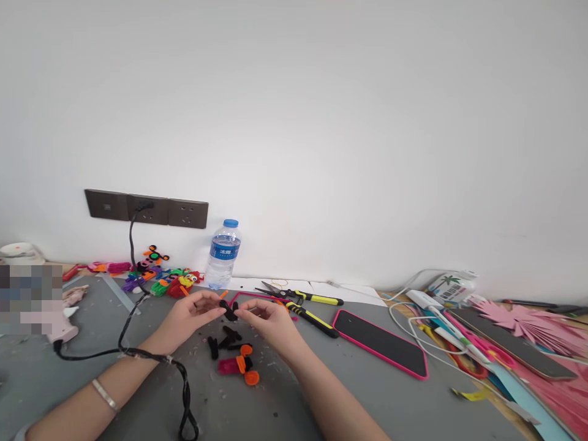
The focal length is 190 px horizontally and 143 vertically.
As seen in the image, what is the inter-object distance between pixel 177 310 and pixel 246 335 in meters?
0.145

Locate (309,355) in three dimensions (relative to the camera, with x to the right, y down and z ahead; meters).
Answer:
(0.017, 0.243, 0.275)

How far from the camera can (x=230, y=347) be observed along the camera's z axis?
305mm

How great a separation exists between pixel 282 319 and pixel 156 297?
0.902ft

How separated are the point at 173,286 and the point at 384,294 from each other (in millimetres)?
550

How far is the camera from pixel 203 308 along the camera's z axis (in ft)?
1.057

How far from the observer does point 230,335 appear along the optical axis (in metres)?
0.319

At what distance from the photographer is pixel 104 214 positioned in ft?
1.025

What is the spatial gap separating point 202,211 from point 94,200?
22.6cm

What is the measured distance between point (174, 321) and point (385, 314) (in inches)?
18.54

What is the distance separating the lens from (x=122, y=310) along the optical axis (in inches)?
11.49

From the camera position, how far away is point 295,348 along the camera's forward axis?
27.0 centimetres

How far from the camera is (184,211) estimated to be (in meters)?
0.358

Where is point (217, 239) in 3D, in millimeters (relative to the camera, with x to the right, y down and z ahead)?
(-160, 55, 378)

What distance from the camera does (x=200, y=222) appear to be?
1.260 ft

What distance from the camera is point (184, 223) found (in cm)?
37.3

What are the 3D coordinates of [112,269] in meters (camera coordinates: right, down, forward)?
(-0.420, 0.156, 0.347)
